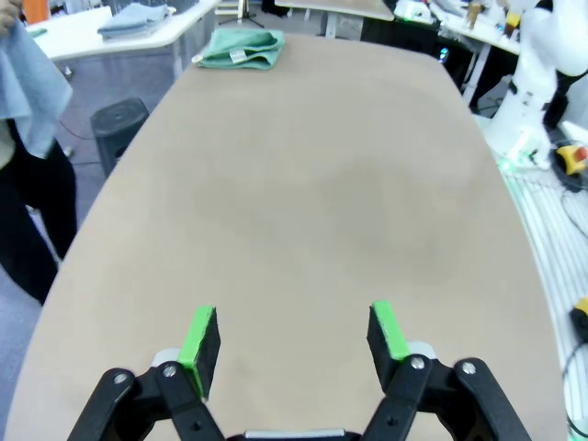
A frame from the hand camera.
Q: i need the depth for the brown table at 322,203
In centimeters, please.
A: Close to 41 centimeters.
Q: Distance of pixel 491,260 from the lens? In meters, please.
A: 0.37 meters, roughly.
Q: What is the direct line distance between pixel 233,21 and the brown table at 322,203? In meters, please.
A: ~3.40 meters
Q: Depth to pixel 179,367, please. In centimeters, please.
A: Approximately 10 centimeters.
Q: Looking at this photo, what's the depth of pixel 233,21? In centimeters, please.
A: Estimated at 298 centimeters.
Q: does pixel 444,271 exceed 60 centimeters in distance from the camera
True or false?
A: False.
